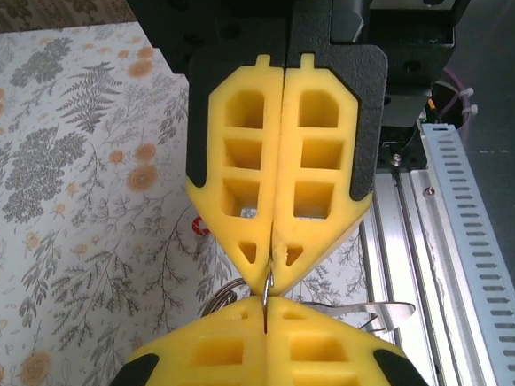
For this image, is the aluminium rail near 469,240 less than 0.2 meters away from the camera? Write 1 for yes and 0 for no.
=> 0
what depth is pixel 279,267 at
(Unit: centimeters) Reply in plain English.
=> Relative to the camera, pixel 279,267 sits at a depth of 9.3 centimeters.
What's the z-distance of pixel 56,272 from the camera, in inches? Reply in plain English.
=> Pixel 56,272 appears at a camera distance of 14.7 inches.
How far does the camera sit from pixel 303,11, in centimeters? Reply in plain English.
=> The distance between the lens and pixel 303,11 is 9.1 centimeters.
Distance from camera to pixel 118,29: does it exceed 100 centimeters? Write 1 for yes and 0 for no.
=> 0
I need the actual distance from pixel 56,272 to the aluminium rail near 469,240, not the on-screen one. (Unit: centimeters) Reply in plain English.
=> As the crow flies, pixel 56,272 to the aluminium rail near 469,240 is 43.5 centimeters.
